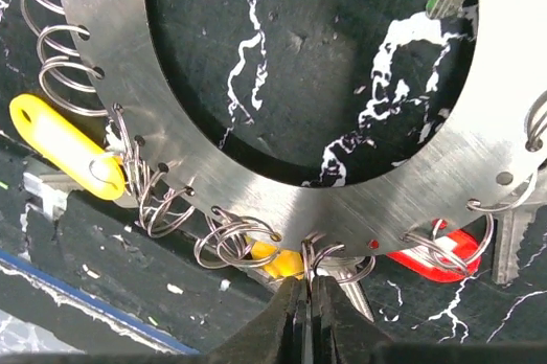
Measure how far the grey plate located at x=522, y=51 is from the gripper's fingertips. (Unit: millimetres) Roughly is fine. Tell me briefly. Approximately 97 mm.
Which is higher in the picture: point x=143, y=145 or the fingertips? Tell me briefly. In the picture, point x=143, y=145 appears higher than the fingertips.
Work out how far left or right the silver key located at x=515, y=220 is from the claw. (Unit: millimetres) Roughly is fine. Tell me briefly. Roughly 69 mm to the right.
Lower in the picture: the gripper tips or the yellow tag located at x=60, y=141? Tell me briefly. The gripper tips are lower in the picture.
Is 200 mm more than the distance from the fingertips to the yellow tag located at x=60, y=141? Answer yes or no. Yes
